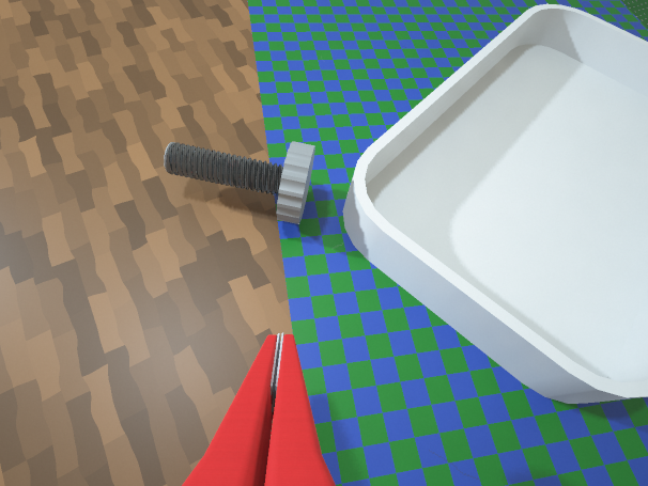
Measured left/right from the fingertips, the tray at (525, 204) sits one hundred sixty-five millimetres to the right.
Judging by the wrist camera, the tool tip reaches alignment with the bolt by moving up.
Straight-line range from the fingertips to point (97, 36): three hundred twenty-four millimetres.
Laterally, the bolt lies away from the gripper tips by twenty-four millimetres to the left.
